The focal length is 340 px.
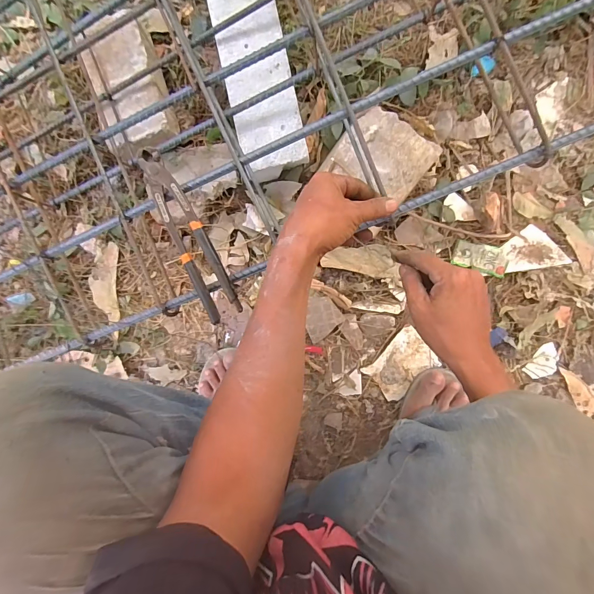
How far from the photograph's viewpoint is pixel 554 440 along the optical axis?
172 mm

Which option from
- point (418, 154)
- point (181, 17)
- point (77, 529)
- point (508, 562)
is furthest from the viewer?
point (181, 17)

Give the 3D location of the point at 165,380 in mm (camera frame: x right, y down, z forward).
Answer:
(-236, 149, 608)

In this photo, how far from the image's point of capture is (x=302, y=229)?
1.032 ft

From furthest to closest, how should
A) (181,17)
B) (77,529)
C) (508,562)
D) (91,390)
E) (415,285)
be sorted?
(181,17) → (415,285) → (91,390) → (77,529) → (508,562)

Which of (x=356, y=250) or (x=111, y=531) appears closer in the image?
(x=111, y=531)

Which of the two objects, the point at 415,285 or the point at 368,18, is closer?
the point at 415,285

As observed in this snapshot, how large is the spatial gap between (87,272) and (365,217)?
0.515 m

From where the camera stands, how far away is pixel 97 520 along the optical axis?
23.2 centimetres

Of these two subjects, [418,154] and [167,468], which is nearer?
[167,468]

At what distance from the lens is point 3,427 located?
202mm

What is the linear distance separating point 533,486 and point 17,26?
3.162 ft

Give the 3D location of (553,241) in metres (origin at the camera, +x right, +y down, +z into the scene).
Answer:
(0.397, -0.086, 0.525)

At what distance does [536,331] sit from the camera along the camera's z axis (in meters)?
0.529

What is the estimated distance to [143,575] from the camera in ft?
0.644

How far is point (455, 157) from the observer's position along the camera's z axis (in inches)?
21.37

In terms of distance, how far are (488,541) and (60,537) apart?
251 mm

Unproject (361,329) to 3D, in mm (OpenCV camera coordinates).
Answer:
(111, 56, 579)

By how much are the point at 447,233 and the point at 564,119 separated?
238 mm

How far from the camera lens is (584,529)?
0.148m

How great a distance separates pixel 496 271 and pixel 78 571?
59.0cm

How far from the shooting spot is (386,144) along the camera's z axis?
511 mm

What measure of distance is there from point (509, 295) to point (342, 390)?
0.308m
